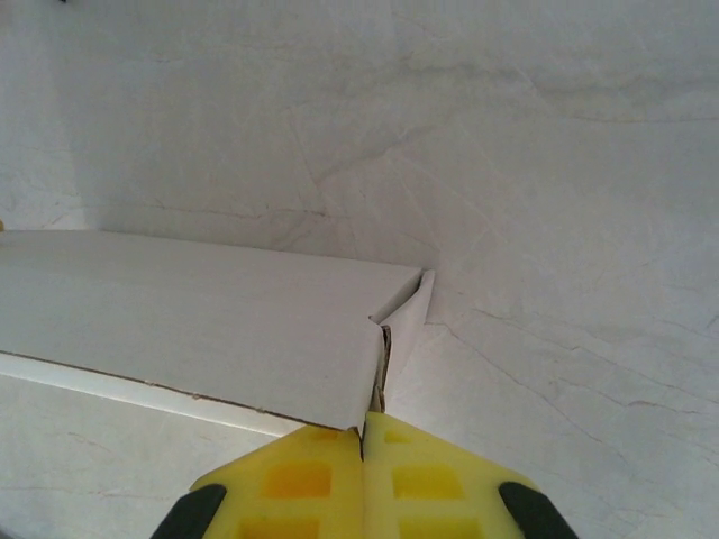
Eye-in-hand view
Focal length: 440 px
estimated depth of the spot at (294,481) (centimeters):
7.1
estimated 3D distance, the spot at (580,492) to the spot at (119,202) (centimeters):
29.1
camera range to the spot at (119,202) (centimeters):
25.8
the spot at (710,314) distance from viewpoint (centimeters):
19.0
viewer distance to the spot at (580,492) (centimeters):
21.0
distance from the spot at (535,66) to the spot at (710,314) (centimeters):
13.3
